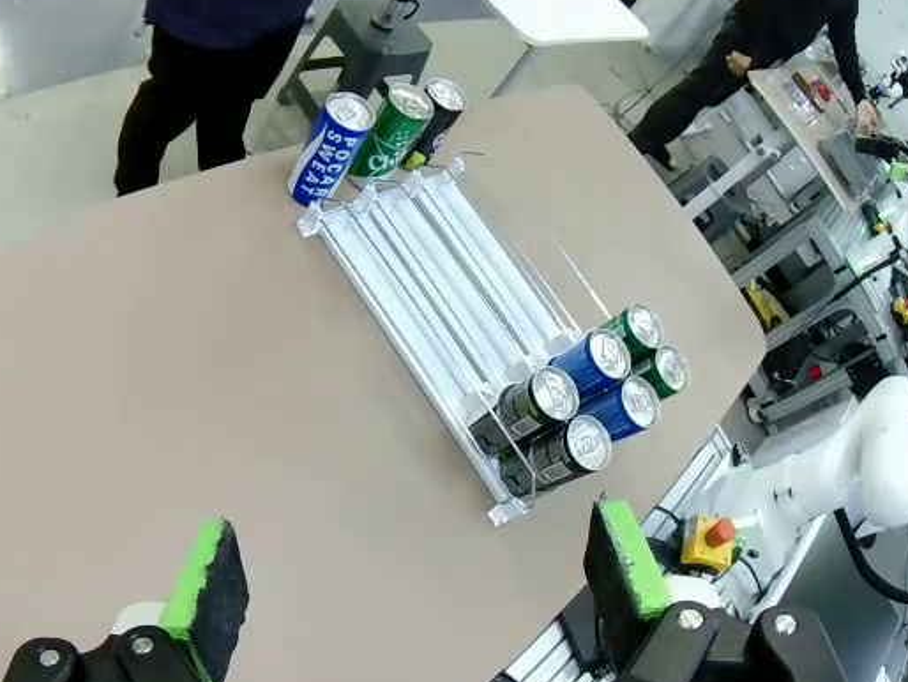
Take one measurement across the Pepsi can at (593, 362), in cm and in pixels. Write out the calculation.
Actual size ≈ 5.2 cm
Edge pixels: (578, 342), (611, 386)
Size in pixels = √((611 − 578)² + (386 − 342)²) = 55 px
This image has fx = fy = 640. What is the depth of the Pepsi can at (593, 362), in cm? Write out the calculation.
Distance from the camera = focal length × actual size / size in pixels = 640 × 5.2 / 55 = 60.5 cm
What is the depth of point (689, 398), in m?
0.823
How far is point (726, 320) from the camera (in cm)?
94.8
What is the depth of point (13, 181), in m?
1.485
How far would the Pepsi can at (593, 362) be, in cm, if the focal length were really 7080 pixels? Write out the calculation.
Distance from the camera = focal length × actual size / size in pixels = 7080 × 5.2 / 55 = 669.4 cm
